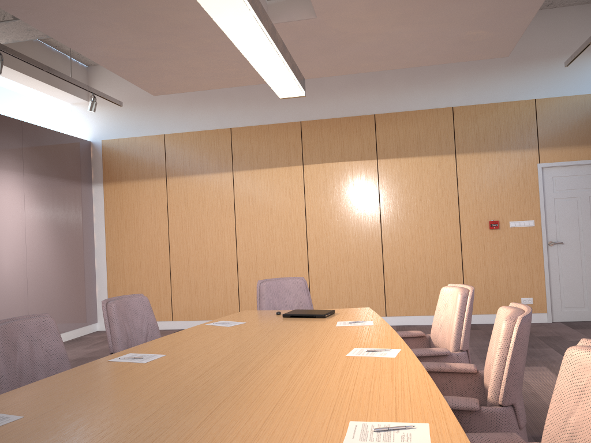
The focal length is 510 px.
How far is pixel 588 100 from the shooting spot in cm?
685

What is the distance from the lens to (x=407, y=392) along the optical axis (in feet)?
5.91

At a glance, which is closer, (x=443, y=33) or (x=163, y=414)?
(x=163, y=414)

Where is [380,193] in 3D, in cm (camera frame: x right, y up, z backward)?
(122, 40, -735)

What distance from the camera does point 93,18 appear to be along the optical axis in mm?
3966

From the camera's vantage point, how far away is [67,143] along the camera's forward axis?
766cm

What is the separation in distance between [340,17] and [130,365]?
10.3 ft

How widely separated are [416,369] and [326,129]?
5764 millimetres

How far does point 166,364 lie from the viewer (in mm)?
2401

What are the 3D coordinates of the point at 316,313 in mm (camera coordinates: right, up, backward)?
(148, -648, -3603)

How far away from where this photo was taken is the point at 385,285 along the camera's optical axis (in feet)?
24.0

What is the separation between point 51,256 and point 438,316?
574 centimetres

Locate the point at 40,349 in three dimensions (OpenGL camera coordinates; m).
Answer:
(-1.41, -0.71, -2.84)

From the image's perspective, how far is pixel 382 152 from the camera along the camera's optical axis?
24.1ft

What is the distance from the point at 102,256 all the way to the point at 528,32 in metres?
7.12

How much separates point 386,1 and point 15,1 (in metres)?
2.71

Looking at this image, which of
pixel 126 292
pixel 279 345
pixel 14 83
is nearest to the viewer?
pixel 279 345

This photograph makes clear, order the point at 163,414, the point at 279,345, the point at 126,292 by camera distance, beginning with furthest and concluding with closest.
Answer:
the point at 126,292 > the point at 279,345 > the point at 163,414

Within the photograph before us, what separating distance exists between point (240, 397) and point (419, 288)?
18.8 feet

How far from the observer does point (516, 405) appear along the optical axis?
2085 millimetres

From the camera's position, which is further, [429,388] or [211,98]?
[211,98]

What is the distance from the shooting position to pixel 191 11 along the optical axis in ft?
12.9

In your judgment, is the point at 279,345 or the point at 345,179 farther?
the point at 345,179
